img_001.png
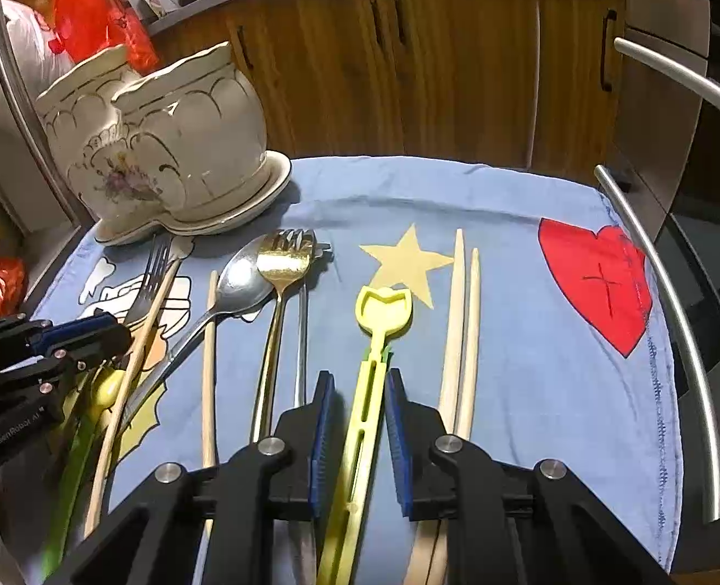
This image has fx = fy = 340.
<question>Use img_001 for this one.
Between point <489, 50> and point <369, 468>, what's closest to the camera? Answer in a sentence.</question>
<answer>For point <489, 50> versus point <369, 468>, closer to the camera is point <369, 468>.</answer>
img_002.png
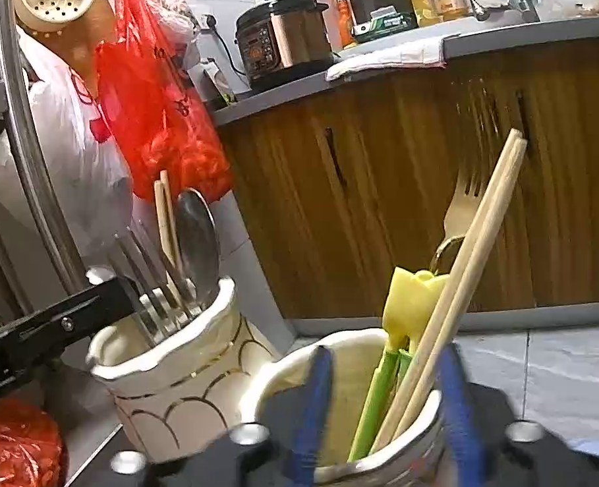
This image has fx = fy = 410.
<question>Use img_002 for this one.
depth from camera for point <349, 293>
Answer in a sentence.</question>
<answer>The distance from the camera to point <349, 293> is 118.4 cm.</answer>
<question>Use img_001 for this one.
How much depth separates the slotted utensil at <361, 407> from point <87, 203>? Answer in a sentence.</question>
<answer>From the camera, point <87, 203> is more distant than the slotted utensil at <361, 407> by 6.7 cm.</answer>
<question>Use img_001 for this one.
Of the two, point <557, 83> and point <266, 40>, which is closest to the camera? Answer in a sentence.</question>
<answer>Of point <557, 83> and point <266, 40>, the shallower in depth is point <557, 83>.</answer>
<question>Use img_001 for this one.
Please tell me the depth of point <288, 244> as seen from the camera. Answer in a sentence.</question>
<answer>The camera's distance to point <288, 244> comes out to 17.1 cm.</answer>
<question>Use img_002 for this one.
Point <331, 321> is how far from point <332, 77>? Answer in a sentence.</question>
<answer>Going straight from point <332, 77> to point <331, 321> covers 74.1 cm.</answer>
